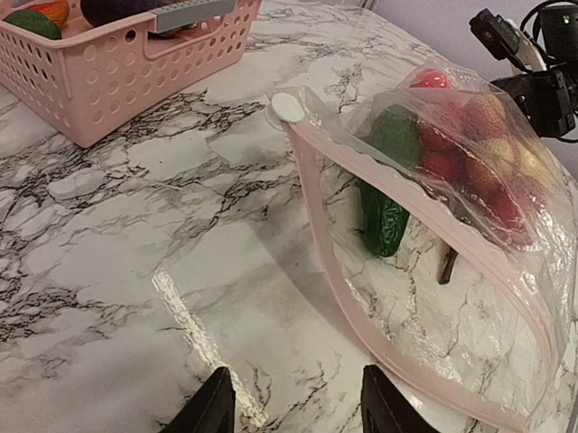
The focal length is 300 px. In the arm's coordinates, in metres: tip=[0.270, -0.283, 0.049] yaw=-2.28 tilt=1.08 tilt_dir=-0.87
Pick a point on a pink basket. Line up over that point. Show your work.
Pink basket: pixel (87, 81)
Going straight down, the gripper lands at: (272, 389)
Offset right in the picture ≈ -0.125 m
Offset up in the picture ≈ 0.131 m
Picture right, in the arm's axes = (cos(yaw), sin(yaw)) = (cos(-2.28), sin(-2.28)) = (-0.651, -0.759)
Picture up, in the arm's axes = (-sin(yaw), cos(yaw)) = (0.759, -0.651)
Move = offset right × picture right + offset up × picture up = -0.125 × (-0.651, -0.759) + 0.131 × (0.759, -0.651) = (0.181, 0.010) m
Goal = tip + move = (0.270, -0.283) + (0.181, 0.010) = (0.451, -0.273) m
Distance to move = √(0.181² + 0.010²) = 0.181 m
Lined up before moving (within 0.02 m)? 0.181 ≥ 0.02, so no
